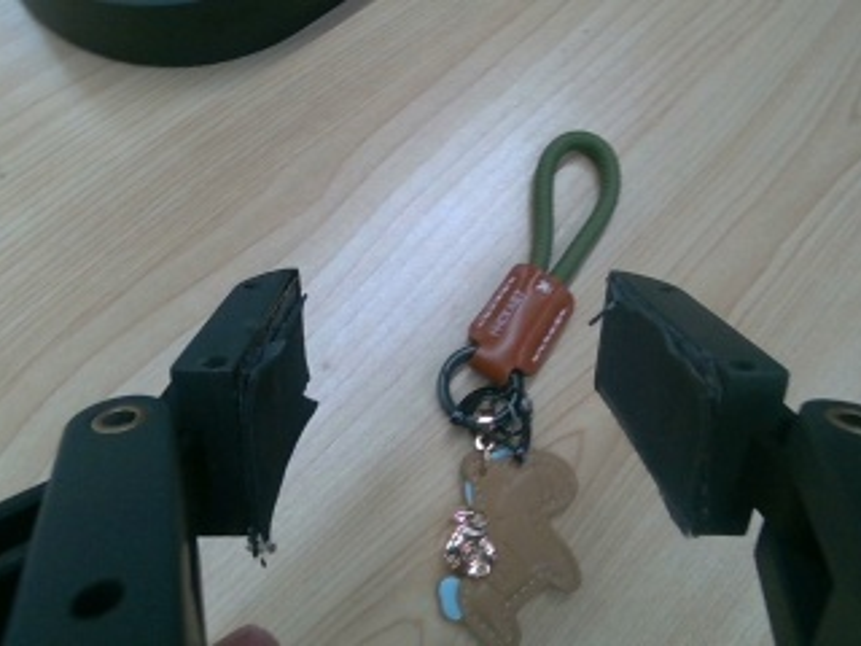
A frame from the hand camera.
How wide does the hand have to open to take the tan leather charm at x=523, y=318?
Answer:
Something like 0.025 metres.
